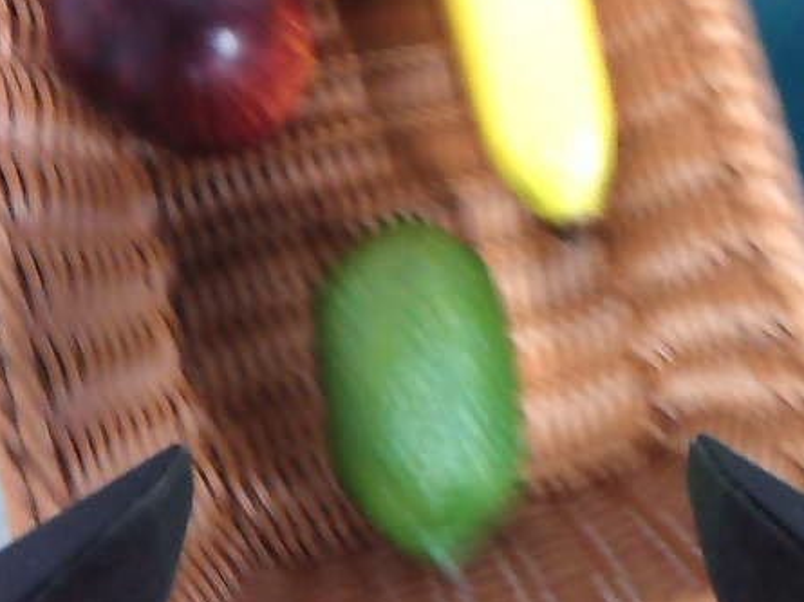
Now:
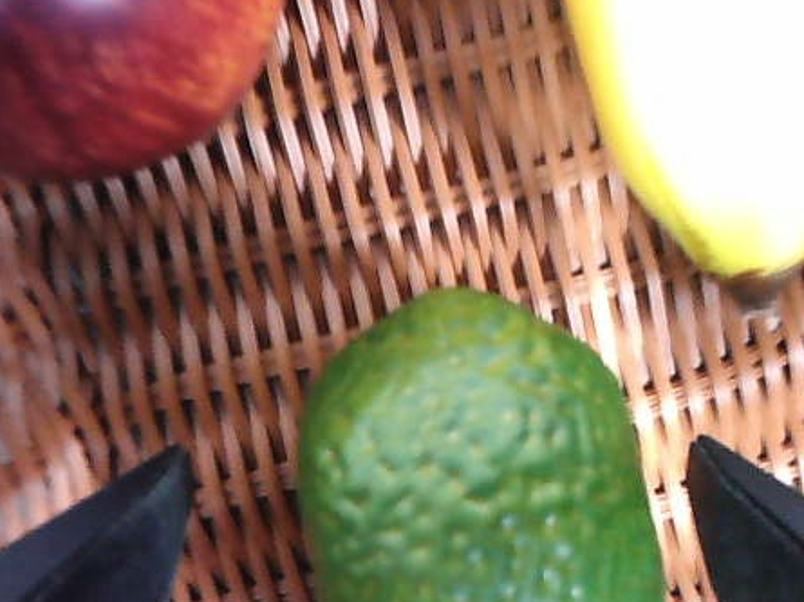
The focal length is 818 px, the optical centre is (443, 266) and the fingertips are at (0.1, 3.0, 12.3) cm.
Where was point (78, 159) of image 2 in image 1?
[213, 139]
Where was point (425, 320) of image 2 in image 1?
[391, 236]
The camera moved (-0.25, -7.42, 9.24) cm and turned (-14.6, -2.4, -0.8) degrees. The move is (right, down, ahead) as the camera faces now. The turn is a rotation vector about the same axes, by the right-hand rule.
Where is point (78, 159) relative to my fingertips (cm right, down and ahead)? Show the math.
In image 1: (213, 139)
Lens distortion: small
With the camera's turn undone = (213, 139) rotated by (14.6, 2.4, 0.8) degrees = (237, -89)
Disparity in y = -89 − 159 = -248 px
Pixels from centre = -89 − 266 = -355 px
Depth = (focal length × move down − pixels from centre × move ahead) / disparity = (818 × (-7.42) − (-355) × 9.24) / (-248) = (-6069.56 − (-3280.2)) / (-248) = -2789.36 / (-248) = 11.2 cm
Right of the camera = (x − centre x) × depth / focal length = (78 − 443) × 11.2 / 818 = -5.0 cm
Down from the camera = (y − centre y) × depth / focal length = (159 − 266) × 11.2 / 818 = -1.5 cm
From the fingertips = (right, down, depth) − fingertips = (-5.0, -1.5, 11.2) − (0.1, 3.0, 12.3) = (-5.1, -4.5, -1.1) cm
Would the fingertips close on that exact spot? no
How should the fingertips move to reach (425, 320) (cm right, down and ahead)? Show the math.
In image 1: (391, 236)
Lens distortion: small
With the camera's turn undone = (391, 236) rotated by (14.6, 2.4, 0.8) degrees = (426, 20)
Disparity in y = 20 − 320 = -300 px
Pixels from centre = 20 − 266 = -246 px
Depth = (focal length × move down − pixels from centre × move ahead) / disparity = (818 × (-7.42) − (-246) × 9.24) / (-300) = (-6069.56 − (-2273.04)) / (-300) = -3796.52 / (-300) = 12.7 cm
Right of the camera = (x − centre x) × depth / focal length = (425 − 443) × 12.7 / 818 = -0.3 cm
Down from the camera = (y − centre y) × depth / focal length = (320 − 266) × 12.7 / 818 = 0.8 cm
From the fingertips = (right, down, depth) − fingertips = (-0.3, 0.8, 12.7) − (0.1, 3.0, 12.3) = (-0.4, -2.2, 0.4) cm
Would the fingertips close on that exact spot? no
